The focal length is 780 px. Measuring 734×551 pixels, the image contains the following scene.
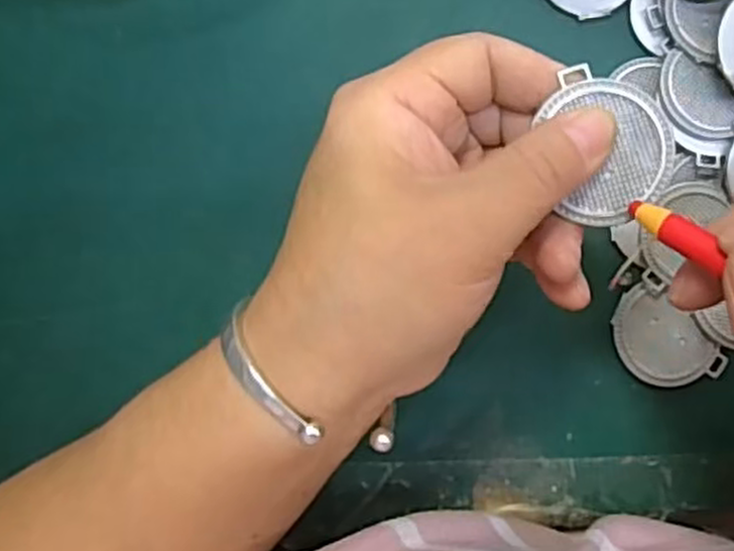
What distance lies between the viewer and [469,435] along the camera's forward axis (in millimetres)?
315

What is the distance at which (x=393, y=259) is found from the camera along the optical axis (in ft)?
0.614

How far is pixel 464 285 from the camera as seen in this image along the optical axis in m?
0.190

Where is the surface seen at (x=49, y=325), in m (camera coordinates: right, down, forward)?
(-0.120, 0.017, 0.336)

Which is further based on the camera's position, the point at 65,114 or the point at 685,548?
the point at 65,114

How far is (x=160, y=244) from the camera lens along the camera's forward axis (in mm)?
332

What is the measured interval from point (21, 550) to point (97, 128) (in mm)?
160

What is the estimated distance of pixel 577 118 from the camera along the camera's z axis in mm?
201

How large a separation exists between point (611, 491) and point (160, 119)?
0.230 metres

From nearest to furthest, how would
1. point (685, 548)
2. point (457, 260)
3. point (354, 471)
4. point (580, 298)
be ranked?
point (457, 260)
point (580, 298)
point (685, 548)
point (354, 471)

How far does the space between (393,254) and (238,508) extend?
0.084 m

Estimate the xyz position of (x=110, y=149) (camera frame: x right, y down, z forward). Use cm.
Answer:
(-10.0, -5.2, 33.0)

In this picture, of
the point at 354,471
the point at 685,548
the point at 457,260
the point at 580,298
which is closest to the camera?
the point at 457,260

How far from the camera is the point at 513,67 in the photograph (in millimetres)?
210

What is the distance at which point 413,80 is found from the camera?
20.3 cm

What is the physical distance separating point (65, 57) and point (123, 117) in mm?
34

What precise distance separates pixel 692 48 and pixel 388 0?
0.405 feet

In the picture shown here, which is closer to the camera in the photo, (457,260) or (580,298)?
(457,260)

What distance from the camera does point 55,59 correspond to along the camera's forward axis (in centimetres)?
32.9

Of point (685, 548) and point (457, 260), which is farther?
point (685, 548)

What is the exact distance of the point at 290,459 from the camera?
0.711 feet

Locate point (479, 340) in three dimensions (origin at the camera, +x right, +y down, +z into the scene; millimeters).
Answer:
(45, 25, 311)
